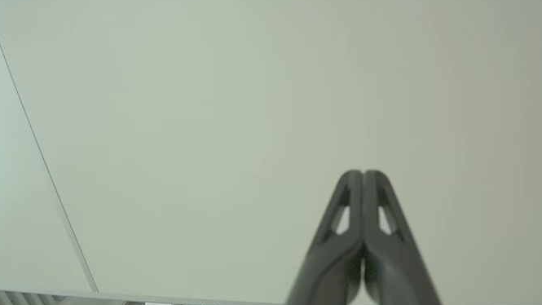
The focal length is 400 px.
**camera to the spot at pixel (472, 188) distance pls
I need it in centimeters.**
roughly 74.1 centimeters

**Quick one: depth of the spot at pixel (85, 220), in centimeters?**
roughly 102.1 centimeters

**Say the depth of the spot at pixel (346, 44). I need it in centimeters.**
roughly 67.6 centimeters

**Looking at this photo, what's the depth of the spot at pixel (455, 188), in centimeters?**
roughly 74.9 centimeters

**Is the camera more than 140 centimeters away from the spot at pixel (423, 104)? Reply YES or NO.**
NO

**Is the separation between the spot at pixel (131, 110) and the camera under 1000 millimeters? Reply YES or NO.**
YES

